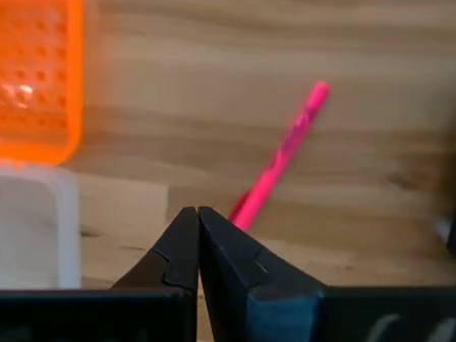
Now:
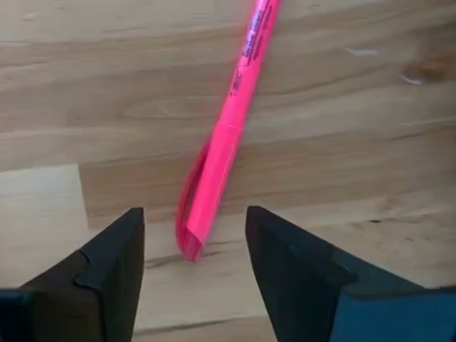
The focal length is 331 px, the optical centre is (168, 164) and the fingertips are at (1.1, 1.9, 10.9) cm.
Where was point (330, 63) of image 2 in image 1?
[338, 163]
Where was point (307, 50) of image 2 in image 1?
[325, 152]
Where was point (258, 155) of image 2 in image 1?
[279, 207]
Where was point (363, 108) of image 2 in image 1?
[356, 195]
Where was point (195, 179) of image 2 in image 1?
[235, 212]
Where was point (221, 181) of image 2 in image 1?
[251, 217]
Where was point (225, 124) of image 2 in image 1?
[262, 184]
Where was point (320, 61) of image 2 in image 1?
[332, 160]
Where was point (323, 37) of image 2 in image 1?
[338, 146]
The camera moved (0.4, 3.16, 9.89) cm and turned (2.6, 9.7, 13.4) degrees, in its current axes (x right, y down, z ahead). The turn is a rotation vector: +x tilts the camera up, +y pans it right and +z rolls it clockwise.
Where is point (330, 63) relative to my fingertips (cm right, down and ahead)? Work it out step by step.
Same point in image 1: (338, 163)
Lens distortion: small
Without the rotation = (338, 163) rotated by (-2.6, -9.7, -13.4) degrees = (270, 147)
Parallax in y = 147 - 63 = 84 px
Pixels from centre = 147 - 164 = -17 px
Depth = (focal length * move down - pixels from centre * move ahead) / parallax = (331 * 3.16 - (-17) * 9.89) / 84 = (1045.96 - (-168.13)) / 84 = 1214.09 / 84 = 14.5 cm
Right of the camera = (x - centre x) * depth / focal length = (330 - 168) * 14.5 / 331 = 7.1 cm
Down from the camera = (y - centre y) * depth / focal length = (63 - 164) * 14.5 / 331 = -4.4 cm
From the fingertips = (right, down, depth) - fingertips = (7.1, -4.4, 14.5) - (1.1, 1.9, 10.9) = (6.0, -6.3, 3.6) cm
Between the fingers? no
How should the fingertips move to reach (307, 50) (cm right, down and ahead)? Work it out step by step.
Same point in image 1: (325, 152)
Lens distortion: small
Without the rotation = (325, 152) rotated by (-2.6, -9.7, -13.4) degrees = (256, 140)
Parallax in y = 140 - 50 = 90 px
Pixels from centre = 140 - 164 = -24 px
Depth = (focal length * move down - pixels from centre * move ahead) / parallax = (331 * 3.16 - (-24) * 9.89) / 90 = (1045.96 - (-237.36)) / 90 = 1283.32 / 90 = 14.3 cm
Right of the camera = (x - centre x) * depth / focal length = (307 - 168) * 14.3 / 331 = 6.0 cm
Down from the camera = (y - centre y) * depth / focal length = (50 - 164) * 14.3 / 331 = -4.9 cm
From the fingertips = (right, down, depth) - fingertips = (6.0, -4.9, 14.3) - (1.1, 1.9, 10.9) = (4.9, -6.8, 3.4) cm
Between the fingers? no
